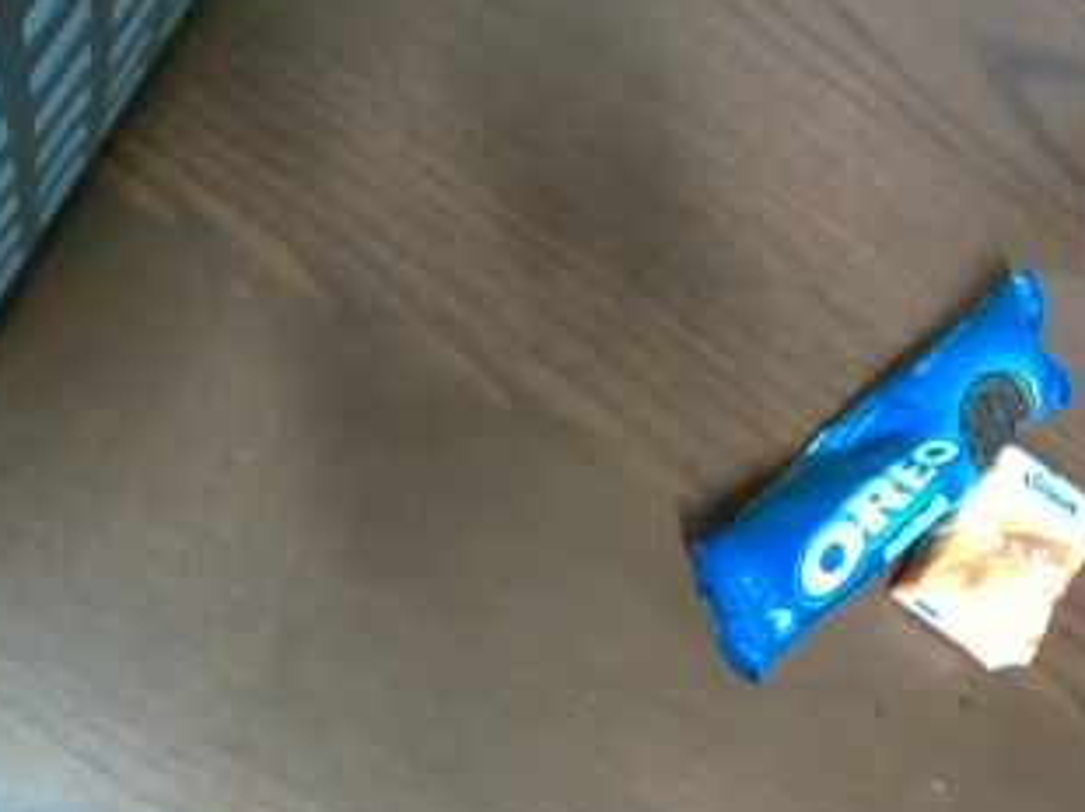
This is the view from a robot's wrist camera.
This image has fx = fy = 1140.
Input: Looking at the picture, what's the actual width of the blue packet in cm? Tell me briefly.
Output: My estimate is 5.3 cm.
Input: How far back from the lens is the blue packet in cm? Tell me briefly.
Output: It's 41.1 cm away.
